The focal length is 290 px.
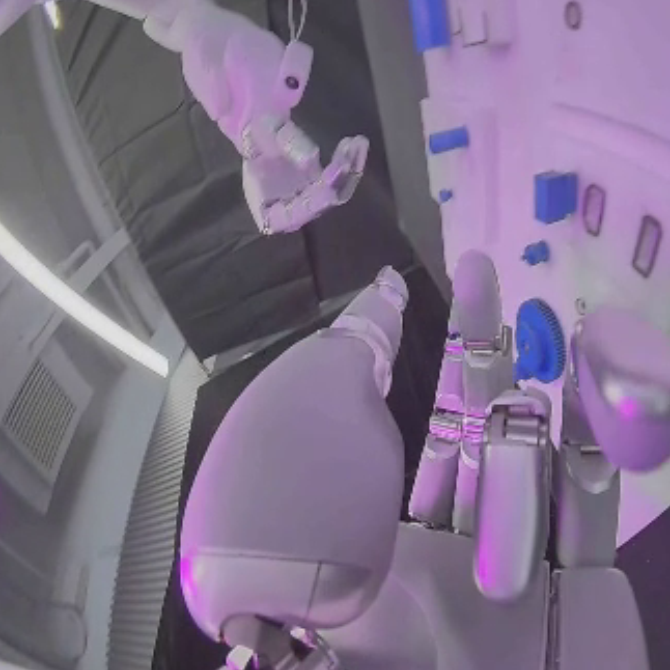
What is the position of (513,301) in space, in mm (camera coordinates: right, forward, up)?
(182, 250, 31)

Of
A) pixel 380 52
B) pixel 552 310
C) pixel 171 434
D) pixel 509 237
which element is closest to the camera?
pixel 552 310

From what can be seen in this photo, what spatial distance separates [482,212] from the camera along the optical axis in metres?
0.25

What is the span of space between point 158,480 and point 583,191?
1.67 metres

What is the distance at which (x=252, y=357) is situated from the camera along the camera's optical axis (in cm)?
143.4

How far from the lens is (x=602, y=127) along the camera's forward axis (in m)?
0.08

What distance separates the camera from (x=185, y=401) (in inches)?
61.01

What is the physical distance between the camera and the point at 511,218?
0.21 meters

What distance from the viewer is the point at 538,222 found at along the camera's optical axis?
0.17m

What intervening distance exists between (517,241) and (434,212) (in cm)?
25.0

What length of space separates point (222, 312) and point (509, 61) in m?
1.46

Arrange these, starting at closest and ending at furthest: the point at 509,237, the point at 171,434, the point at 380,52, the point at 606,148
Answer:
1. the point at 606,148
2. the point at 509,237
3. the point at 380,52
4. the point at 171,434

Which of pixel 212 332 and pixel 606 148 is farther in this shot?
pixel 212 332

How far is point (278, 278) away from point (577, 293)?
1352 mm

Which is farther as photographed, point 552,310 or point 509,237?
point 509,237

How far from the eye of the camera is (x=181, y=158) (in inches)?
43.94

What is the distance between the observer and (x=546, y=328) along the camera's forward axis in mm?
175

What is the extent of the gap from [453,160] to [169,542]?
4.563 ft

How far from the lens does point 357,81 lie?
0.97 meters

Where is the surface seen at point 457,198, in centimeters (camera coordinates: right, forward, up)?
(14.0, 30.0, 13.5)

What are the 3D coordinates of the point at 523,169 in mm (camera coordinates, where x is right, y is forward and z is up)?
(137, 169, 107)

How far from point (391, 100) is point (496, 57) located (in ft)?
1.42

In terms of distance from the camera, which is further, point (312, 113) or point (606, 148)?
point (312, 113)
